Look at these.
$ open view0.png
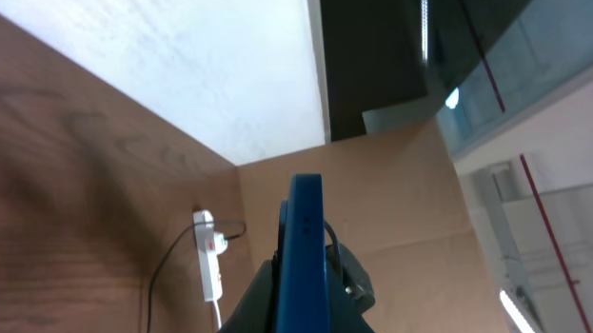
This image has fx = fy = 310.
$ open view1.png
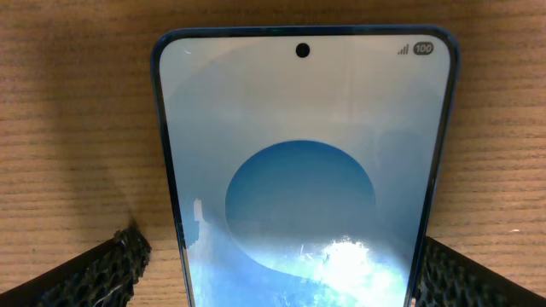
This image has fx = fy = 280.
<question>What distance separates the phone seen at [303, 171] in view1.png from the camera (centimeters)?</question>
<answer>The phone seen at [303, 171] in view1.png lies at roughly 7.6 centimeters from the camera.</answer>
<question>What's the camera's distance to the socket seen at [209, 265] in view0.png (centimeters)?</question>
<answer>The socket seen at [209, 265] in view0.png is at a depth of 71.3 centimeters.</answer>
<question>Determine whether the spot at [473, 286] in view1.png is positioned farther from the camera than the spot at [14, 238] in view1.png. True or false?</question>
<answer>false</answer>
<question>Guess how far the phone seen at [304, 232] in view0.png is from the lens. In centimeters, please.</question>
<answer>The depth of the phone seen at [304, 232] in view0.png is 8.6 centimeters.</answer>
